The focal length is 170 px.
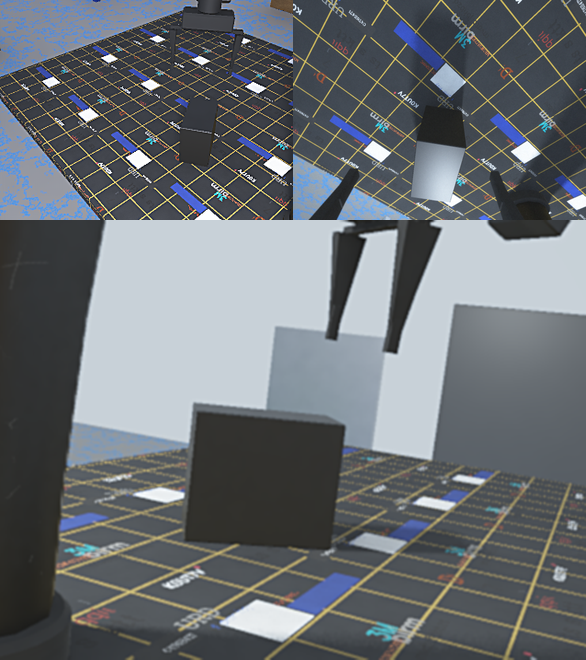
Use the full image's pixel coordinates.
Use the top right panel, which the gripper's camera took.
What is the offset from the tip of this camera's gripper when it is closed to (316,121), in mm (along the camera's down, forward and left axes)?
(-31, 155, 198)

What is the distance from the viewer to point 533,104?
0.25 m

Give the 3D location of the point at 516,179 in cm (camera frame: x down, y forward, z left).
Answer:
(13.5, 33.1, -15.0)

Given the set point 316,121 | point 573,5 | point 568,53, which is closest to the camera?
point 573,5

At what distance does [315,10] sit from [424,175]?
0.24 m

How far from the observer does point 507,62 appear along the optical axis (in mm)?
228

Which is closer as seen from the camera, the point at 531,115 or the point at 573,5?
the point at 573,5

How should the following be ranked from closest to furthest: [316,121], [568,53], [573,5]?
[573,5]
[568,53]
[316,121]

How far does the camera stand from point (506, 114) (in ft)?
0.87

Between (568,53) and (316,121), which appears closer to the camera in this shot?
(568,53)

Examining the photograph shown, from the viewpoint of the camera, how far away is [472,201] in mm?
370

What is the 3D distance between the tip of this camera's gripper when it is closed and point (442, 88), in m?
0.14

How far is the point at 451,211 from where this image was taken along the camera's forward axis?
15.42 inches

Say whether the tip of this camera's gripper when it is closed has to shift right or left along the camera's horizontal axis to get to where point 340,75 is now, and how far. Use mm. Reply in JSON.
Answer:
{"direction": "left", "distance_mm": 133}

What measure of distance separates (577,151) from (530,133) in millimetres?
94

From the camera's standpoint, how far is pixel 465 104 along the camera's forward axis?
0.26m

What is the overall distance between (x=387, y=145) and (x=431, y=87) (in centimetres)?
14.1

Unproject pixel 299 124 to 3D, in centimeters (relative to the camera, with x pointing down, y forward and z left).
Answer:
(2.6, 29.6, 24.3)

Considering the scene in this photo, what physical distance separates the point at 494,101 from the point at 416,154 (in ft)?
0.46

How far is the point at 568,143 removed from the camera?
28.4 cm

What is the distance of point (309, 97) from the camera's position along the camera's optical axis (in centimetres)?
26.9

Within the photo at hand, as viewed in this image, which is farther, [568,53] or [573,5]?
[568,53]

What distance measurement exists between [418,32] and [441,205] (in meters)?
0.35

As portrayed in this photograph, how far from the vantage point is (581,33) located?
207 millimetres

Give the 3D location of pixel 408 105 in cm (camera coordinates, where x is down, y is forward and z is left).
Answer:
(-0.7, 26.7, 4.8)

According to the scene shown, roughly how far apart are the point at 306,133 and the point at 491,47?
341mm
